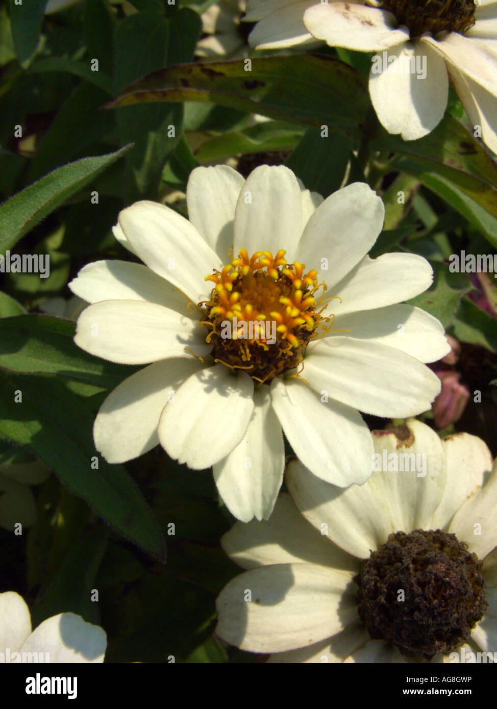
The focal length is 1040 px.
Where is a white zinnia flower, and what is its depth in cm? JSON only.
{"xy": [257, 369], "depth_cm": 13.5}
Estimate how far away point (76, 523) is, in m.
0.157
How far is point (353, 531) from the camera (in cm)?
14.2
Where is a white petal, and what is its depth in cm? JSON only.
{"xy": [285, 606], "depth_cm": 13.7}
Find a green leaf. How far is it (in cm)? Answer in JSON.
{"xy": [266, 89], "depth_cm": 15.0}
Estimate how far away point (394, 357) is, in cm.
13.1
